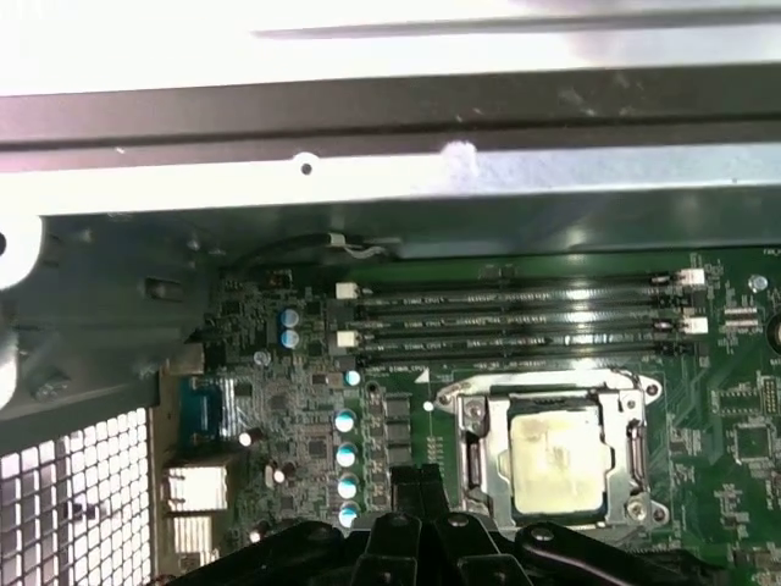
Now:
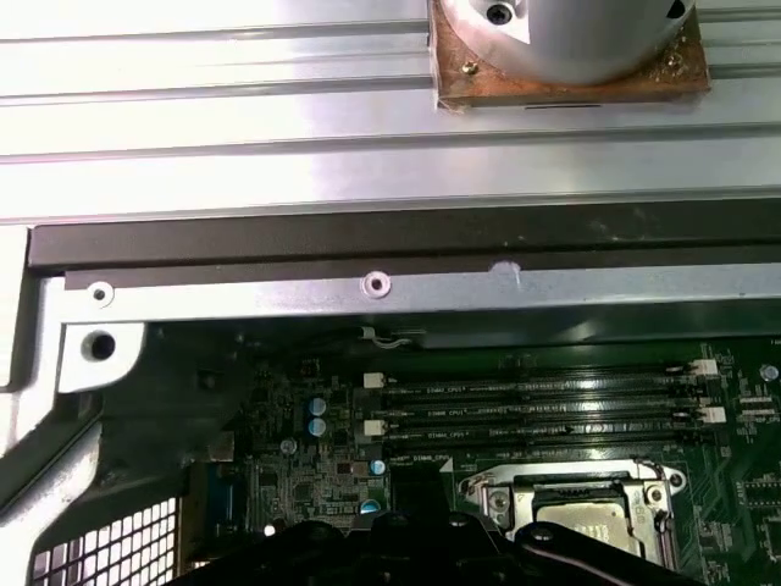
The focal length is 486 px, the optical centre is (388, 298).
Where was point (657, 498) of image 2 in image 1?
[631, 407]
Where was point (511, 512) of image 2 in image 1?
[486, 420]
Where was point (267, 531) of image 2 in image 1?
[244, 441]
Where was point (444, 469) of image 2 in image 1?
[420, 380]
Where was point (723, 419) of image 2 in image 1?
[704, 330]
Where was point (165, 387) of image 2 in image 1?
[103, 295]
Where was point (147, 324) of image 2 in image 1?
[45, 219]
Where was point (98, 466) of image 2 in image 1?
[18, 379]
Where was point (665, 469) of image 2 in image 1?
[642, 379]
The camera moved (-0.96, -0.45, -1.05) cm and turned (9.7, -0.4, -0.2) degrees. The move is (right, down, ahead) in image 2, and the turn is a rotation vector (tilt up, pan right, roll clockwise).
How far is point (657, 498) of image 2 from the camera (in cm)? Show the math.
In image 1: (631, 407)
Lens distortion: small
Without the rotation = (631, 407) rotated by (-9.7, 0.4, 0.2) degrees = (648, 499)
Disparity in x = 648 - 657 = -9 px, too small to triangulate
Estimated depth ≈ 21.1 cm
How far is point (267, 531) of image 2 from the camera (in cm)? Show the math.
In image 1: (244, 441)
Lens distortion: small
Without the rotation = (244, 441) rotated by (-9.7, 0.4, 0.2) degrees = (237, 535)
Disparity in x = 237 - 267 = -30 px
Pixels from centre = 237 - 388 = -151 px
Depth = (focal length * move right - pixels from centre * move ahead) / disparity = (486 * (-0.96) - (-151) * (-1.05)) / (-30) = (-466.56 - 158.55) / (-30) = -625.11 / (-30) = 20.8 cm
